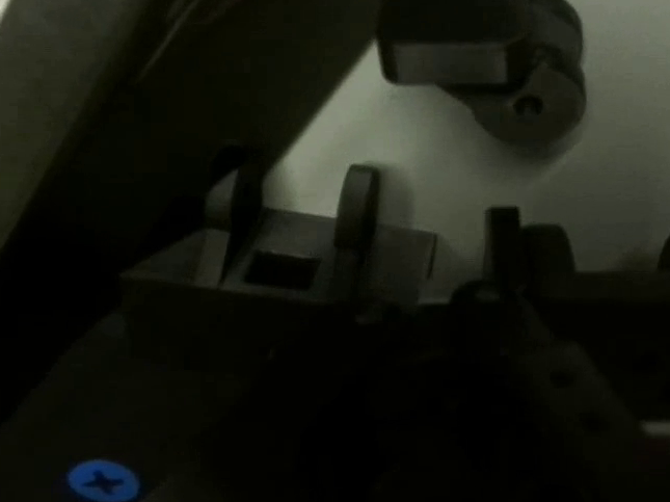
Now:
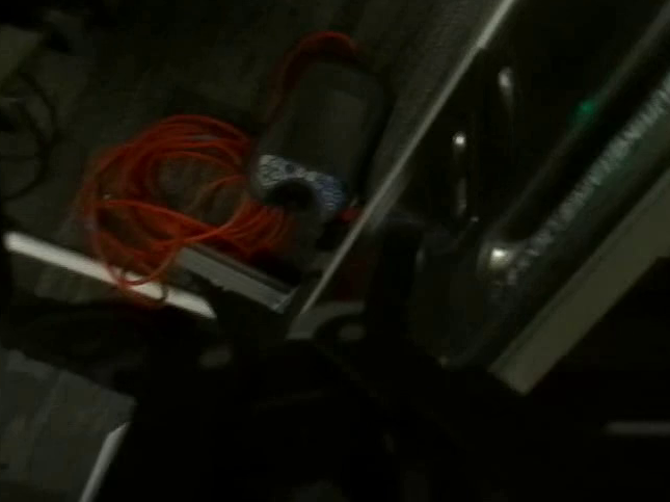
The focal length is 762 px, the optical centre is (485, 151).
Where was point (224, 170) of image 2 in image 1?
hidden
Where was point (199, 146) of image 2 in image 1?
hidden
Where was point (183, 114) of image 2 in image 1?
hidden
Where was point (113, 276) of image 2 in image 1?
hidden
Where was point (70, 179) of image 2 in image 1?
hidden
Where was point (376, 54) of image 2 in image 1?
hidden
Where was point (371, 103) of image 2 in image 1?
hidden
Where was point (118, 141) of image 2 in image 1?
hidden
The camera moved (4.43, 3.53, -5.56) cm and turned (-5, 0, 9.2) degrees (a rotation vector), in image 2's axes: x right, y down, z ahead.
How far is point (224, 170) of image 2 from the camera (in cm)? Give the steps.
Same point in image 1: hidden, so can't triangulate
Depth ≈ 129.4 cm
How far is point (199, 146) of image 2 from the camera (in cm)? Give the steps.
Same point in image 1: hidden, so can't triangulate
Depth ≈ 125.6 cm
